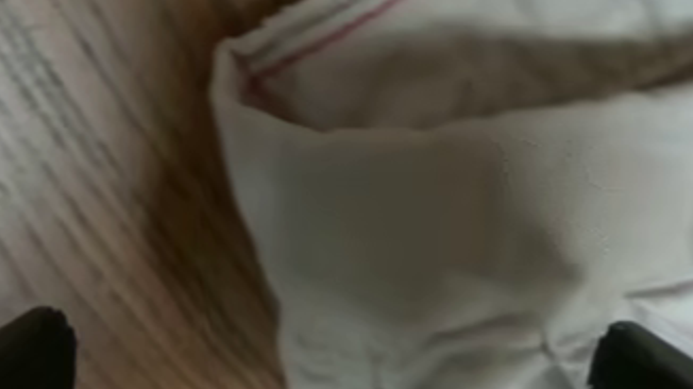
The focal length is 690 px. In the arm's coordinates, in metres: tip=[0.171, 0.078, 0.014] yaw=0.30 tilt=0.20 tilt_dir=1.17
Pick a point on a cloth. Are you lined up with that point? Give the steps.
Cloth: at (532, 168)
Where the gripper would land: (320, 286)
Gap right in the image ≈ 0.035 m
Gap up in the image ≈ 0.018 m
Image right, in the arm's axes = (cos(yaw), sin(yaw)) = (cos(0.30), sin(0.30)) = (0.955, 0.296)
Image up, in the arm's axes = (-sin(yaw), cos(yaw)) = (-0.296, 0.955)
Move = gap right × image right + gap up × image up = 0.035 × (0.955, 0.296) + 0.018 × (-0.296, 0.955) = (0.028, 0.028) m
Target = tip + move = (0.171, 0.078) + (0.028, 0.028) = (0.199, 0.106) m
Distance to move = √(0.028² + 0.028²) = 0.040 m
Lined up (within 0.02 m)? 0.040 ≥ 0.02, so no
